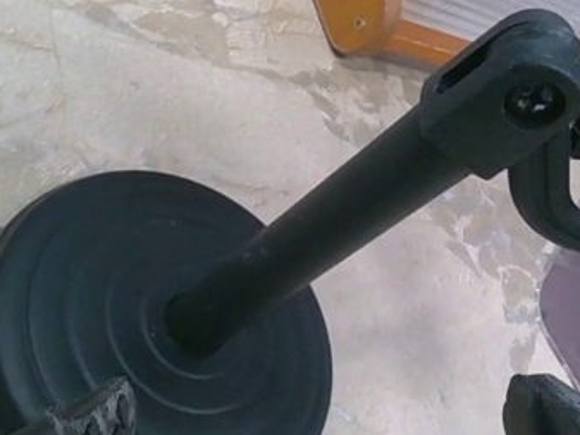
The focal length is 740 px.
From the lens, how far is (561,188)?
148 millimetres

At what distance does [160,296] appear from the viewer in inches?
8.50

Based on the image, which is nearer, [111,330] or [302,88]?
[111,330]

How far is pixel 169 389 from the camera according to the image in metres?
0.205

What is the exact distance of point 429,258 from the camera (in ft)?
1.071

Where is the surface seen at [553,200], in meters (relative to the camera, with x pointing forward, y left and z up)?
(0.150, -0.055, 0.004)

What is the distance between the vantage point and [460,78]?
137 millimetres

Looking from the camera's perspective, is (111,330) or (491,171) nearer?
(491,171)

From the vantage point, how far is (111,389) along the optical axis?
5.50 inches

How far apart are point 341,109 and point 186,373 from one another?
0.169 metres

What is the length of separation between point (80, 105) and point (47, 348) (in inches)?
3.72

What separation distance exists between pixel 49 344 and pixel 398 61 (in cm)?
24.9

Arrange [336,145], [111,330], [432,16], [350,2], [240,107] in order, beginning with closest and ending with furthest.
[111,330] → [240,107] → [336,145] → [350,2] → [432,16]

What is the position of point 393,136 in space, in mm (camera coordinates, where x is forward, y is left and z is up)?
(146, -21, 16)

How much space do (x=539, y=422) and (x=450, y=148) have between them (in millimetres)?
53

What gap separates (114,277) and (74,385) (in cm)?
3.3

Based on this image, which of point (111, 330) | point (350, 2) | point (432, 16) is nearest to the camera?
point (111, 330)

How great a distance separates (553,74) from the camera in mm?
122

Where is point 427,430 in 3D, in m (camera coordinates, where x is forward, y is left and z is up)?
(0.277, -0.053, -0.082)

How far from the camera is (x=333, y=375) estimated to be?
26.3cm

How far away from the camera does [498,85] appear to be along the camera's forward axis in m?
0.125

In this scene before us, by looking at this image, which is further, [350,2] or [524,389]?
[350,2]

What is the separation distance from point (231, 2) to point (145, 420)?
197 millimetres
